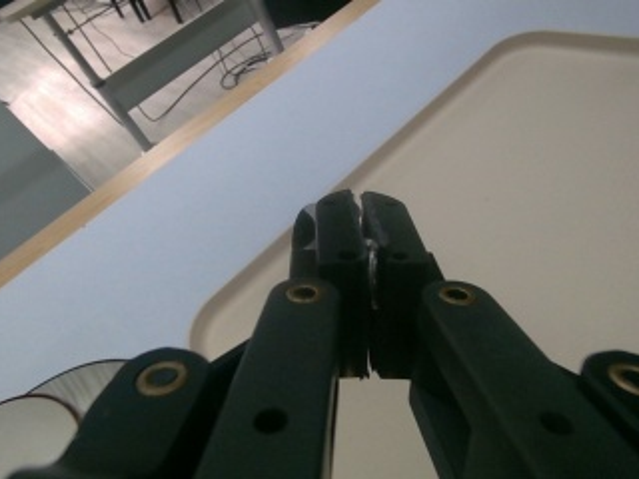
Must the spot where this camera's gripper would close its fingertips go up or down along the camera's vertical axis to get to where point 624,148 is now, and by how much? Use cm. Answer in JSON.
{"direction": "up", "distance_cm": 5.2}

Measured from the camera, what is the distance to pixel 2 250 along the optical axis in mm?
1568

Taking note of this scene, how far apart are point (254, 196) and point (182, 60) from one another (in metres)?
1.633

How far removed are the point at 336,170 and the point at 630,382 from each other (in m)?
0.300

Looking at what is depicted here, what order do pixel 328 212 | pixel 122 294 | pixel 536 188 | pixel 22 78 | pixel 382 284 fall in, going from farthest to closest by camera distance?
1. pixel 22 78
2. pixel 122 294
3. pixel 536 188
4. pixel 328 212
5. pixel 382 284

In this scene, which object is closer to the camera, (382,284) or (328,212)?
(382,284)

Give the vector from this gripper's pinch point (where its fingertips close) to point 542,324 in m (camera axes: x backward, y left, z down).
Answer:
(-0.102, -0.102, 0.046)

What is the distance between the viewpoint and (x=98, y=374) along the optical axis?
0.831ft

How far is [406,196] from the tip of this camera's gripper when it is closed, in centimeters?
20.0

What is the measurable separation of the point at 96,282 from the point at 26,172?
1467 mm

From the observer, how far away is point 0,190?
1.500 metres

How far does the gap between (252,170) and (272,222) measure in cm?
7.8

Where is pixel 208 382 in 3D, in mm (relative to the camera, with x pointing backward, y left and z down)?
(-62, 16, 20)

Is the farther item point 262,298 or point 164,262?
point 164,262

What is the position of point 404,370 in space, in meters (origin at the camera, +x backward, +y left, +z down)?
(-0.090, -0.018, 0.027)

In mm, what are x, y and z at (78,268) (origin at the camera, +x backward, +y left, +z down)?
(-385, 212, 25)

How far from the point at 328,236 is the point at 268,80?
511 mm

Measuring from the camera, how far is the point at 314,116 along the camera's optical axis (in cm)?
41.5

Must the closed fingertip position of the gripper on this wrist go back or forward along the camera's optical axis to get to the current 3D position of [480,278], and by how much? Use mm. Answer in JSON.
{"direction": "forward", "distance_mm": 130}

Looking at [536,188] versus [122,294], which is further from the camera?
[122,294]

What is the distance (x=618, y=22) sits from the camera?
0.351m

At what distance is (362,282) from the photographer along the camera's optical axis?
8.9 centimetres

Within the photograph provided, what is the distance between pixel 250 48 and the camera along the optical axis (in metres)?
2.391

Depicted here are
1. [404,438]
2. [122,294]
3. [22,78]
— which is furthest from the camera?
[22,78]

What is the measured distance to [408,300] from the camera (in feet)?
0.286

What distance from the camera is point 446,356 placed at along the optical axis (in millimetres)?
68

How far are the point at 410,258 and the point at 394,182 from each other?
23.2 centimetres
